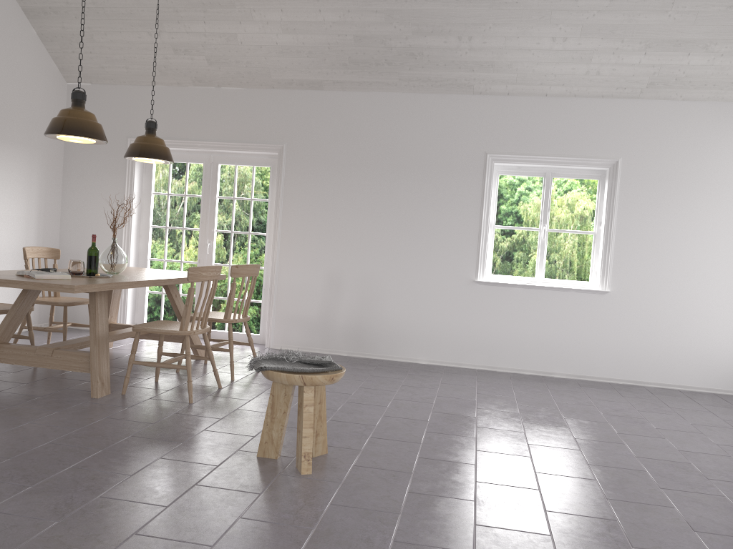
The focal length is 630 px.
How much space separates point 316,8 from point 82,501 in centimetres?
450

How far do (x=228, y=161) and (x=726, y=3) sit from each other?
473 centimetres

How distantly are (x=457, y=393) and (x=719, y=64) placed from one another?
11.8 ft

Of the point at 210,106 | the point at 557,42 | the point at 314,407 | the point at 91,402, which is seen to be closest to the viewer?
the point at 314,407

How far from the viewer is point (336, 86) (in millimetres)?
6270

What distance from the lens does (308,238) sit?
642cm

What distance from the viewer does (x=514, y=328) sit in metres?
6.09

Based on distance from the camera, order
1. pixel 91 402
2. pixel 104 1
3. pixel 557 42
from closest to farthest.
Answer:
pixel 91 402
pixel 557 42
pixel 104 1

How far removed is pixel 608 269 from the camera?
5.92 meters

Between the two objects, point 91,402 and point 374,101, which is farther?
point 374,101

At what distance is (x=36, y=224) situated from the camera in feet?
21.4

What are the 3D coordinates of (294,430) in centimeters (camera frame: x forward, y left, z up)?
(370, 42, -91)

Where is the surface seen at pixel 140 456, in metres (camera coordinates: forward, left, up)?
(3.10, 1.10, -0.89)

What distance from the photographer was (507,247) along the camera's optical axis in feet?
20.6

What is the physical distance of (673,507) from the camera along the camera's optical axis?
9.62 ft

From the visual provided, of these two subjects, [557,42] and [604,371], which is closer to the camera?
[557,42]

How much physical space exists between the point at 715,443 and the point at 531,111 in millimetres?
3328

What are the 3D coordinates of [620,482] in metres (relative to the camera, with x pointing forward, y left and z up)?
(3.21, -1.28, -1.05)

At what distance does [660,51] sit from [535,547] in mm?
4566

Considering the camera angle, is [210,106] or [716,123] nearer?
[716,123]

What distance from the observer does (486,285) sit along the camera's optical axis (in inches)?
241

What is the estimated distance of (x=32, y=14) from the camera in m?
6.13

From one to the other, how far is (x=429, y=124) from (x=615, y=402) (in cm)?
305
